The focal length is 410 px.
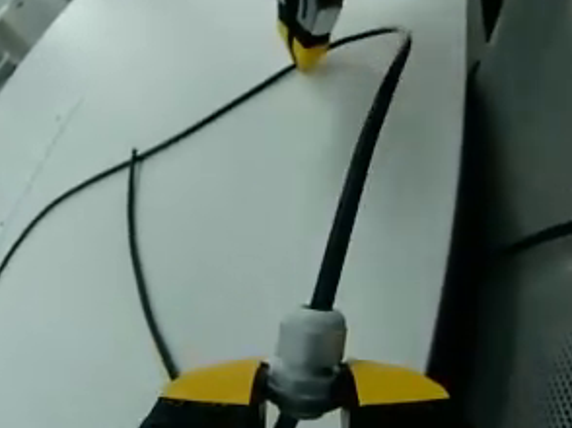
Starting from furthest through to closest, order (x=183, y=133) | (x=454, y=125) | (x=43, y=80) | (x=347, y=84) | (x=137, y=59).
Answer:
(x=43, y=80), (x=137, y=59), (x=183, y=133), (x=347, y=84), (x=454, y=125)

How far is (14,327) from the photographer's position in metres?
0.388

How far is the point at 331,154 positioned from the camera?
31.6 cm

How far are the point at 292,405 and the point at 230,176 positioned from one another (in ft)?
0.872

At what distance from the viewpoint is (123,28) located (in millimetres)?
668

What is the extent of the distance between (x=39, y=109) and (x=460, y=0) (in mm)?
716

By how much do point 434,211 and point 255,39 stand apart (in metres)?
0.305

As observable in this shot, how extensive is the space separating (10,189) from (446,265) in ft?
2.077

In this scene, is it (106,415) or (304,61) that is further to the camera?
(304,61)

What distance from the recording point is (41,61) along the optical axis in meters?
0.846

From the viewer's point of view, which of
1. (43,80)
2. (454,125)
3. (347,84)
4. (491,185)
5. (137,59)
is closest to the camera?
(491,185)

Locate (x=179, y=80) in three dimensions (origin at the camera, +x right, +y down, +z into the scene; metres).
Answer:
(-0.130, -0.160, 0.470)

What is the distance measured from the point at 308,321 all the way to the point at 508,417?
0.507ft

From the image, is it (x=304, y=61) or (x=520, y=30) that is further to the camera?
(x=304, y=61)

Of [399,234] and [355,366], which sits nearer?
[355,366]

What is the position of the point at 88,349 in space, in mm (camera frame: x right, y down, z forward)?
(-177, 125, 327)

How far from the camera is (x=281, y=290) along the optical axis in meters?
0.278

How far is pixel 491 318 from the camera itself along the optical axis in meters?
0.215

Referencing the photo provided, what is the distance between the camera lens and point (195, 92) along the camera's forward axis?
0.441 meters

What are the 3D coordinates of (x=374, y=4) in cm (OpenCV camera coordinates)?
(9.4, -22.1, 38.9)

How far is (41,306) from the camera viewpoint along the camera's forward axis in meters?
0.383

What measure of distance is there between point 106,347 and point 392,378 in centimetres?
29.5

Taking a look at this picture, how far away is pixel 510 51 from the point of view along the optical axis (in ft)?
0.733
